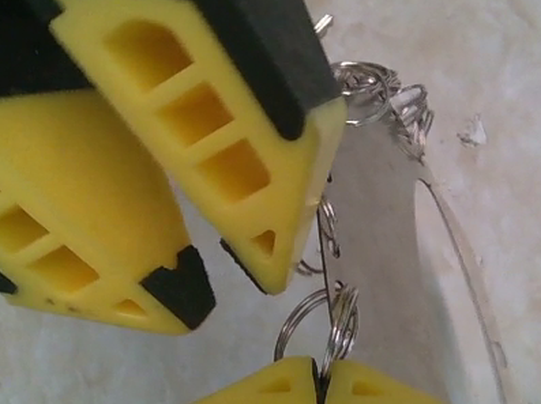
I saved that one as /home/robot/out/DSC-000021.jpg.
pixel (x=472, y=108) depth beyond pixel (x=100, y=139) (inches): 5.8
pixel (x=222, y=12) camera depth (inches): 2.9
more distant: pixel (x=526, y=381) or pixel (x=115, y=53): pixel (x=526, y=381)
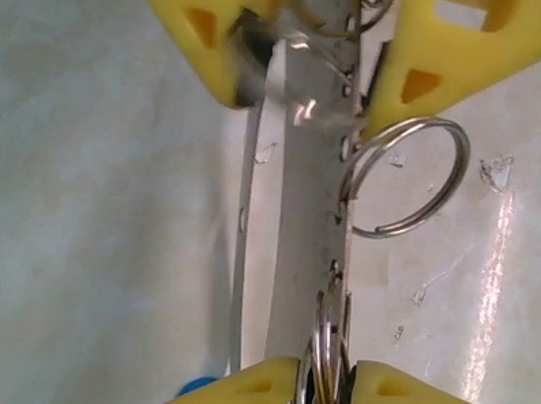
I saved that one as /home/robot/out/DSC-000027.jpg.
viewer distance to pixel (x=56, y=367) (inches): 7.4
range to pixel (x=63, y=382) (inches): 7.3
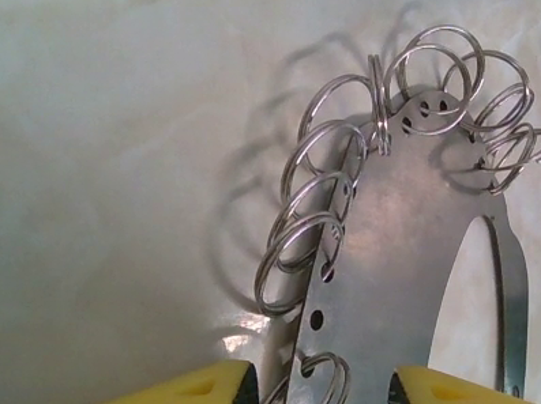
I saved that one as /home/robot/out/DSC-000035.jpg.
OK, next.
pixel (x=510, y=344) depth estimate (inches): 7.0
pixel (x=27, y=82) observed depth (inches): 3.1
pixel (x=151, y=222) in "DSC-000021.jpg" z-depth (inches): 4.6
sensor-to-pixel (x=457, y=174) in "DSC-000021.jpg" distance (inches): 10.2
